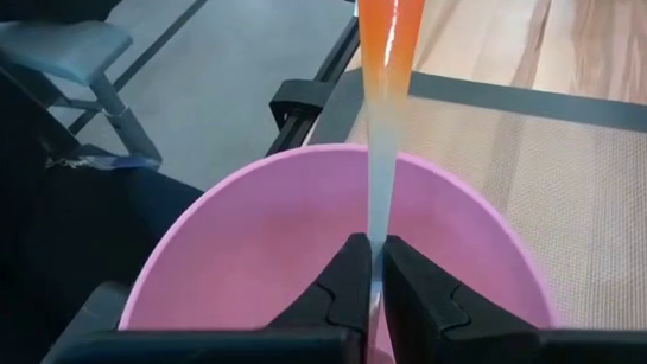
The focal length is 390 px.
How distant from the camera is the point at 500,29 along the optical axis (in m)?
0.309

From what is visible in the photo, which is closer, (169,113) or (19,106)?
(19,106)

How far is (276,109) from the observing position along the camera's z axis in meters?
0.309

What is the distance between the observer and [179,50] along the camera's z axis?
1.820 meters

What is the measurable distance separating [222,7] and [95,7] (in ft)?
5.110

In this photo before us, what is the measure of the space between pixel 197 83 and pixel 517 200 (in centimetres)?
161.6

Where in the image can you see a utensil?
(392,40)

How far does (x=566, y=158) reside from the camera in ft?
0.753

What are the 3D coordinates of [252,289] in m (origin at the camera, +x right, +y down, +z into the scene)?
(-0.036, 0.055, 0.198)

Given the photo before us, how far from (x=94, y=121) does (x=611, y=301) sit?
1666 mm

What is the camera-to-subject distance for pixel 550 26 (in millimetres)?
299

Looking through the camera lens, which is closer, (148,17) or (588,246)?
(588,246)

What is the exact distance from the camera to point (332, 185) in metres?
0.180

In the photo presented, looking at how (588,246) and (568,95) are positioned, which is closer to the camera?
(588,246)

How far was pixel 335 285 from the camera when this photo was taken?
73 millimetres

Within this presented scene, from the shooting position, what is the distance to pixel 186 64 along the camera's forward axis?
173.8cm

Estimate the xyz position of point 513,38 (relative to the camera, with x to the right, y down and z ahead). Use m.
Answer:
(0.152, -0.114, 0.300)

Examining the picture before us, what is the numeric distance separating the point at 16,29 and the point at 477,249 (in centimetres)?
69.9
